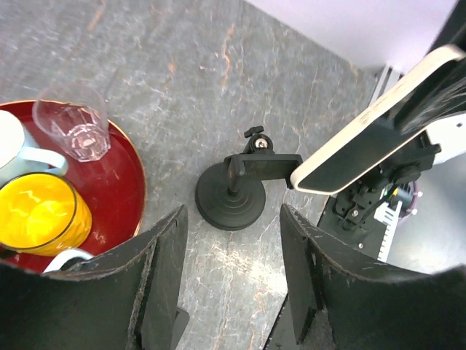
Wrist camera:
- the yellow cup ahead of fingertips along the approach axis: 0.117 m
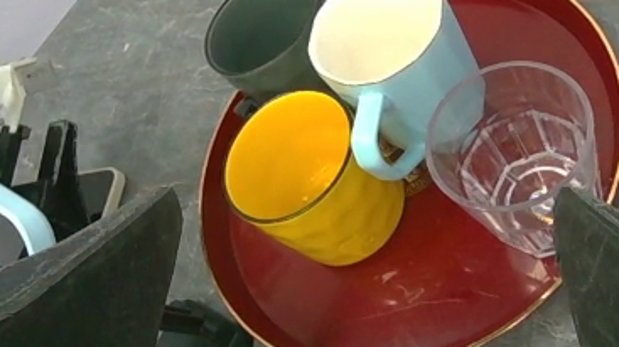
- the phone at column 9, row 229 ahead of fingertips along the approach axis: 0.072 m
